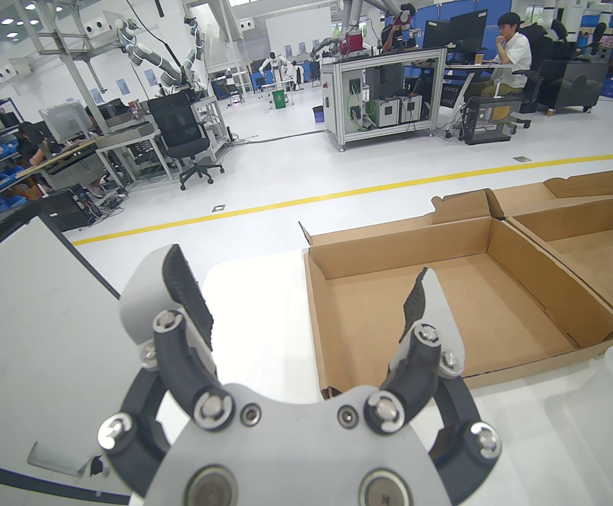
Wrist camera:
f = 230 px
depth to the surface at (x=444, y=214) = 0.5 m
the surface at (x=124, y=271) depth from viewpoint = 1.8 m
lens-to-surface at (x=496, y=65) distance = 2.1 m
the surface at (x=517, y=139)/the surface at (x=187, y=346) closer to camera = The surface at (x=187, y=346)
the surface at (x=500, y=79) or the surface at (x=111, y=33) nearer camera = The surface at (x=500, y=79)
